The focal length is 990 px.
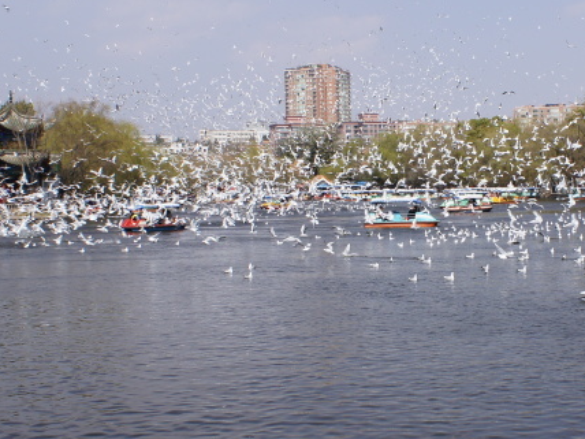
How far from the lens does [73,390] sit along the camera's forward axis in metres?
17.2

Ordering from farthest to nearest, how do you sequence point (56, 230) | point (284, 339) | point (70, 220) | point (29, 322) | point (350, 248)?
point (70, 220)
point (56, 230)
point (350, 248)
point (29, 322)
point (284, 339)

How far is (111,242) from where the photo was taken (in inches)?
2182

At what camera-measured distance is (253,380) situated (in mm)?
17235

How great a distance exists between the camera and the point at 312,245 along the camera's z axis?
160ft

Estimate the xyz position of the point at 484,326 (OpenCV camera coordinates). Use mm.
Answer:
(4255, 2384, 21752)

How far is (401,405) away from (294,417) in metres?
1.62

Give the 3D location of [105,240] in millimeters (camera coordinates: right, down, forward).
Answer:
(-10181, 1115, 57558)

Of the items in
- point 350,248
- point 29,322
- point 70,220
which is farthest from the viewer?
point 70,220

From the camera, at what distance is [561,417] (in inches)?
540

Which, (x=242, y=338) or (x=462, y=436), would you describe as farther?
(x=242, y=338)

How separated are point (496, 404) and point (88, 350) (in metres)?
9.56

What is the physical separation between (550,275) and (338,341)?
1295 centimetres

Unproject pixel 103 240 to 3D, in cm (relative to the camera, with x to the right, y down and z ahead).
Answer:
(-1030, 111, 5742)

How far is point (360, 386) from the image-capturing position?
53.7 ft

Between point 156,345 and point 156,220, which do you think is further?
point 156,220

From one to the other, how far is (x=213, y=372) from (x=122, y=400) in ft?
7.28

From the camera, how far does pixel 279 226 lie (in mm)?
68619

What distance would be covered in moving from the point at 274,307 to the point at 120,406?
36.3 feet

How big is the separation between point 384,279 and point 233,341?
11618mm

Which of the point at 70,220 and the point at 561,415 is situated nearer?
the point at 561,415

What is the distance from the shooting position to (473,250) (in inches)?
1661

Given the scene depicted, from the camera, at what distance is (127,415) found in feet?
50.1
